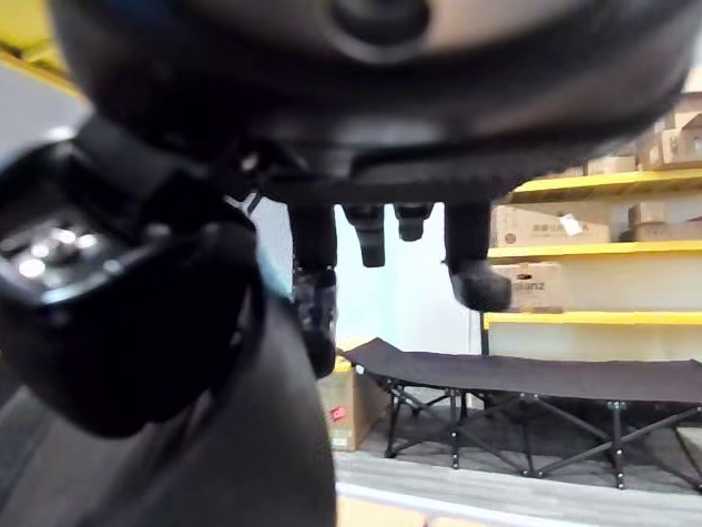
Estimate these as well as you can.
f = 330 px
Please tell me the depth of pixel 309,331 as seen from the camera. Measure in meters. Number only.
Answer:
0.111
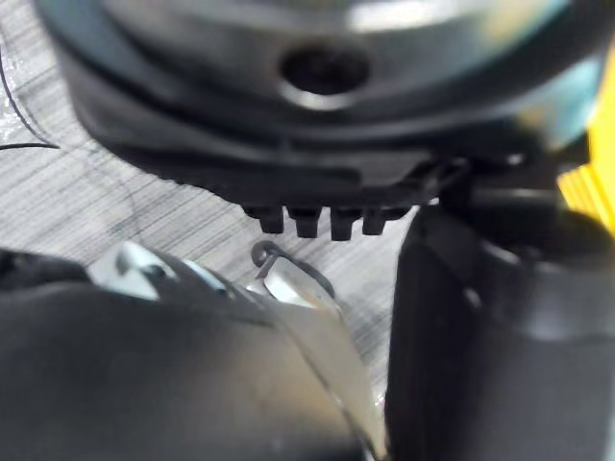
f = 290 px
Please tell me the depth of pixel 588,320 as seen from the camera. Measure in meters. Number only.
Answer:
0.041
